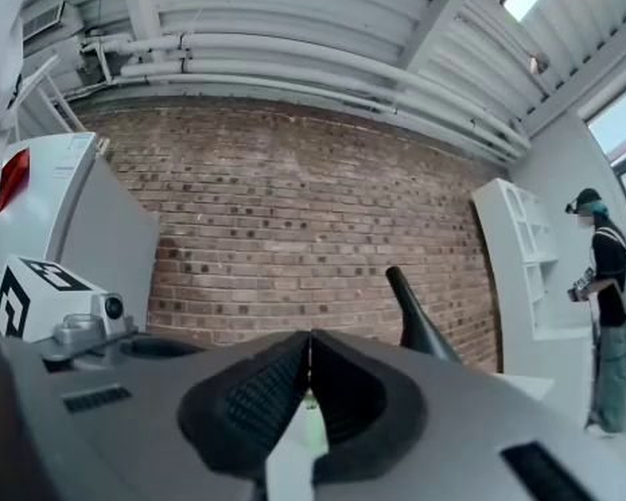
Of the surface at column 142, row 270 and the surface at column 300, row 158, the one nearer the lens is the surface at column 142, row 270.
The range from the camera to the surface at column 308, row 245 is 100.9cm.
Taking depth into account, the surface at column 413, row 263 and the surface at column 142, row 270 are 134.6cm apart.
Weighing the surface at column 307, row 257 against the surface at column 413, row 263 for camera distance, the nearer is the surface at column 307, row 257.
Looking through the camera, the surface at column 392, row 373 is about 6.8cm away.
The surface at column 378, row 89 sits 113.4cm from the camera.
